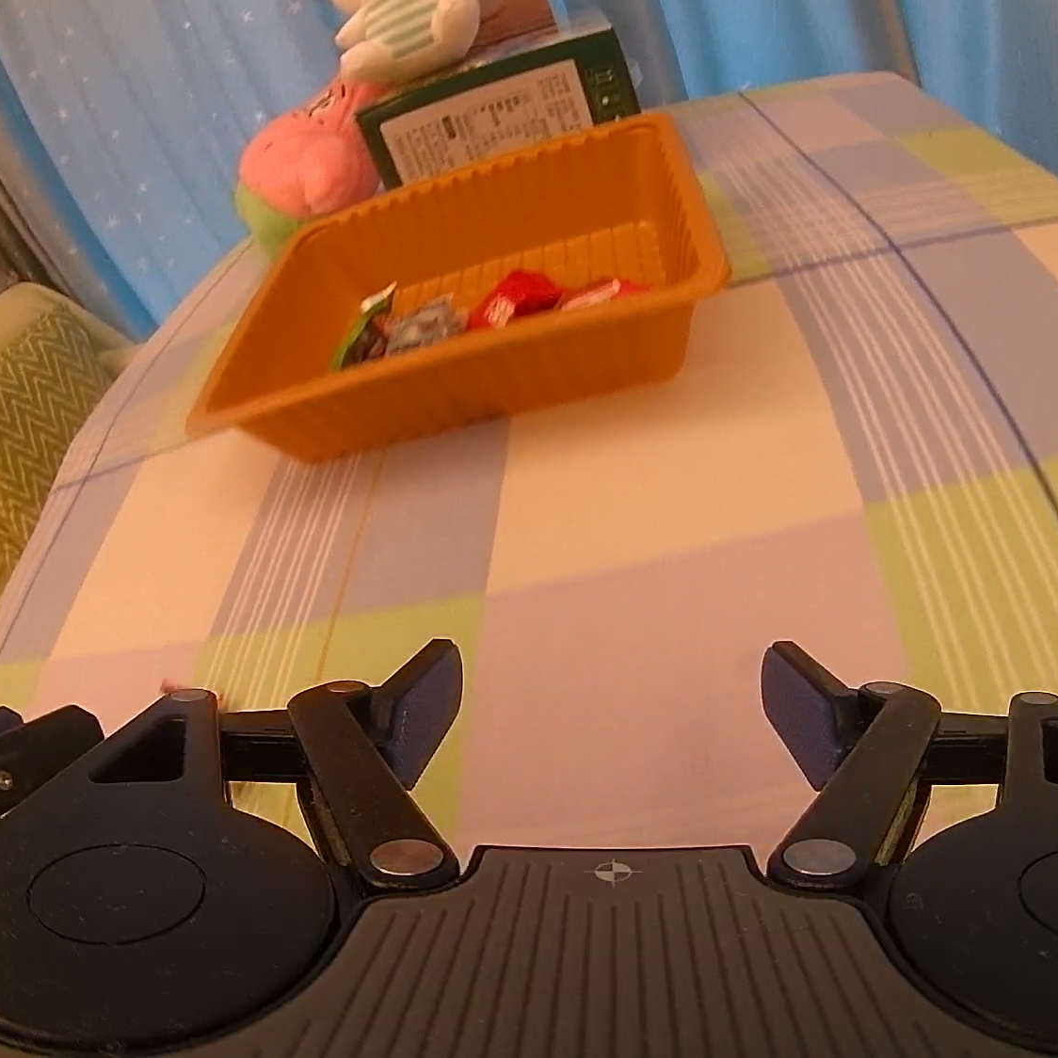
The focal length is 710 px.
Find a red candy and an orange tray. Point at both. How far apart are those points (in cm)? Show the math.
Red candy: pixel (521, 295), depth ≈ 36.0 cm
Orange tray: pixel (605, 201), depth ≈ 43.0 cm
Gap in the image plane ≈ 9.4 cm
Depth gap = 43.0 - 36.0 = 7.0 cm
Total distance = sqrt(gap in the image plane^2 + depth gap^2) = sqrt(9.4^2 + 7.0^2) = 11.7 cm
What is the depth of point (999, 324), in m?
0.298
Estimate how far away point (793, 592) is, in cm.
23.4
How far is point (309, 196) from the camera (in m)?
0.517
